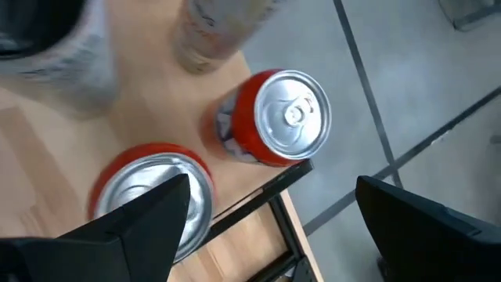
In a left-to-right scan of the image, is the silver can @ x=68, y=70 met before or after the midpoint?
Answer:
Before.
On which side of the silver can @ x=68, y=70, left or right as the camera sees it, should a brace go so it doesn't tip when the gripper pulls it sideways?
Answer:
Right.
